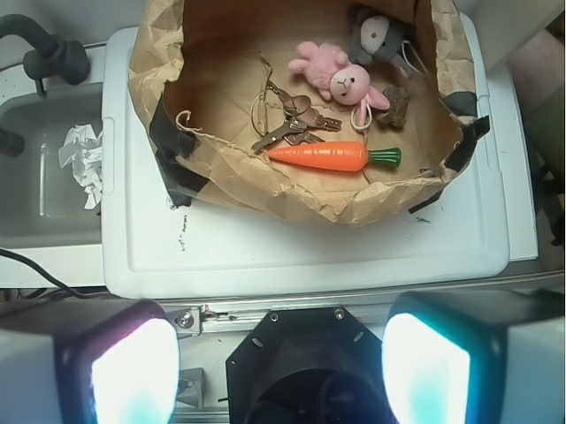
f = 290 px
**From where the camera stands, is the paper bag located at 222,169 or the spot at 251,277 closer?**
the paper bag located at 222,169

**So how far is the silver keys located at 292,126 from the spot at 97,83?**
22.9cm

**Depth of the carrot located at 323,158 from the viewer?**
28.0cm

